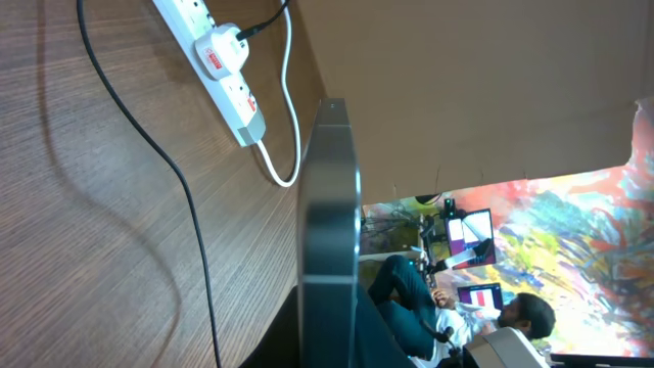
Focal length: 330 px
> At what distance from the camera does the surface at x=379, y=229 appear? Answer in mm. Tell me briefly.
It's 2681mm away.
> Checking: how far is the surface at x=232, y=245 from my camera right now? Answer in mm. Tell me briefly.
Close to 417mm.
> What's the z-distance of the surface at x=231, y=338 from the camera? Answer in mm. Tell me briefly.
391mm or so.
